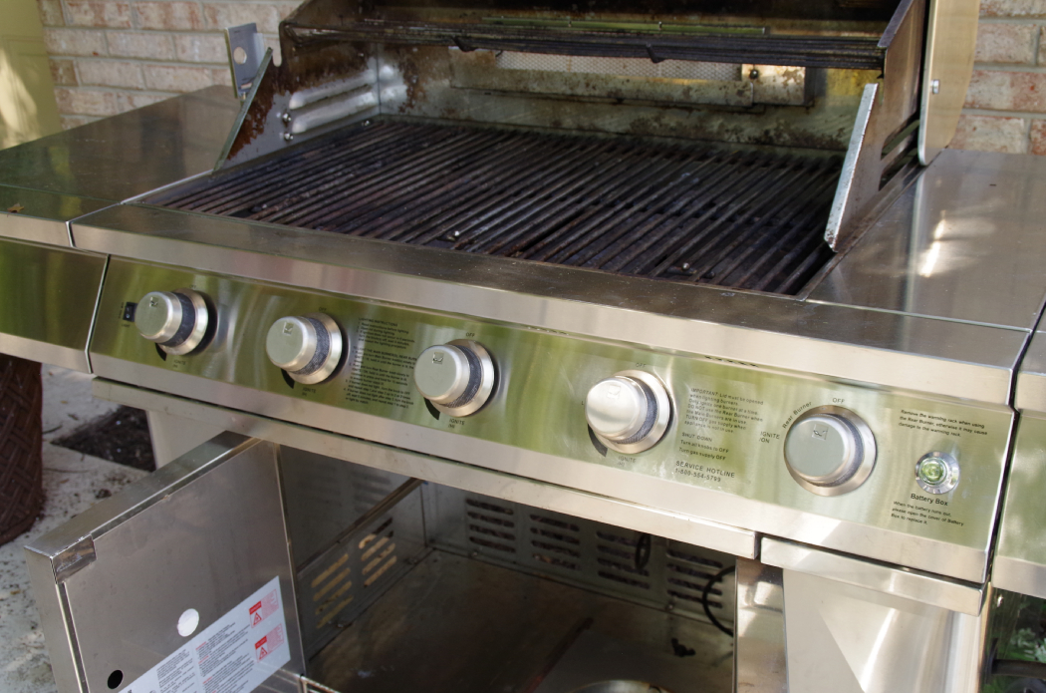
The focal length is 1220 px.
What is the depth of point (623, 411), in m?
0.994
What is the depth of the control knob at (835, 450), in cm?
93.8
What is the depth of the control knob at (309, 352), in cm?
117.6
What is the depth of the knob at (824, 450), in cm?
93.8
